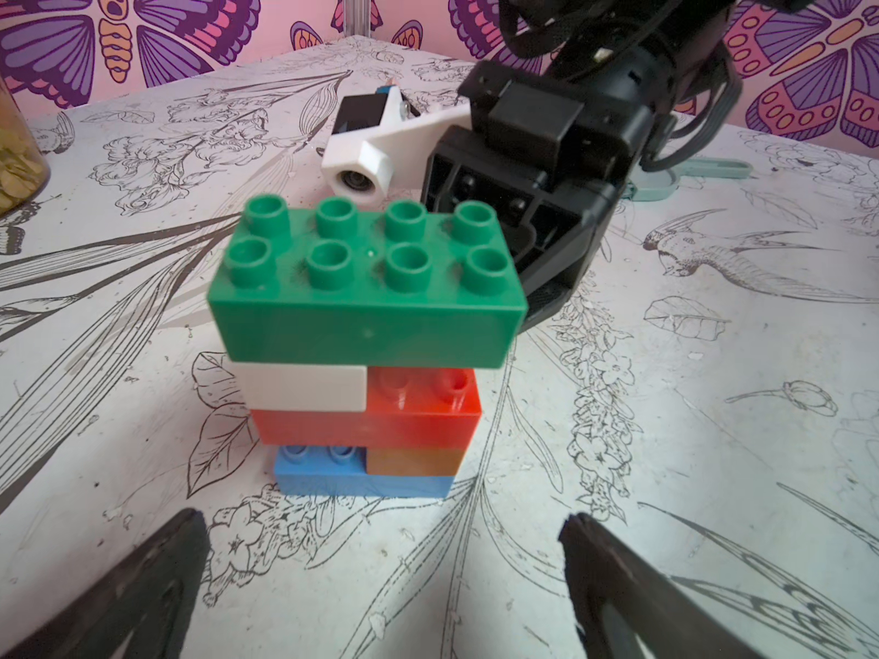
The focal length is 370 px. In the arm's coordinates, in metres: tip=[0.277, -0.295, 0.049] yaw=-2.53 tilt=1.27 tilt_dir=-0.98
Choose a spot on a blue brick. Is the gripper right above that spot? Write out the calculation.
Blue brick: at (313, 470)
Where the gripper would land: (382, 578)
Gap right in the picture ≈ -0.024 m
Gap up in the picture ≈ 0.024 m
Picture right, in the arm's axes = (cos(yaw), sin(yaw)) = (cos(-2.53), sin(-2.53)) = (-0.819, -0.574)
Picture up, in the arm's axes = (-sin(yaw), cos(yaw)) = (0.574, -0.819)
Move = gap right × picture right + gap up × picture up = -0.024 × (-0.819, -0.574) + 0.024 × (0.574, -0.819) = (0.033, -0.006) m
Goal = tip + move = (0.277, -0.295) + (0.033, -0.006) = (0.310, -0.301) m
Length of the move = √(0.033² + (-0.006)²) = 0.034 m
Lined up (within 0.02 m)? 0.034 ≥ 0.02, so no
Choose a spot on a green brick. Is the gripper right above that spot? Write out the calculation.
Green brick: at (339, 284)
Where the gripper would land: (382, 578)
Gap right in the picture ≈ -0.011 m
Gap up in the picture ≈ 0.024 m
Picture right, in the arm's axes = (cos(yaw), sin(yaw)) = (cos(-2.53), sin(-2.53)) = (-0.819, -0.574)
Picture up, in the arm's axes = (-sin(yaw), cos(yaw)) = (0.574, -0.819)
Move = gap right × picture right + gap up × picture up = -0.011 × (-0.819, -0.574) + 0.024 × (0.574, -0.819) = (0.023, -0.013) m
Goal = tip + move = (0.277, -0.295) + (0.023, -0.013) = (0.300, -0.308) m
Length of the move = √(0.023² + (-0.013)²) = 0.026 m
Lined up (within 0.02 m)? 0.026 ≥ 0.02, so no
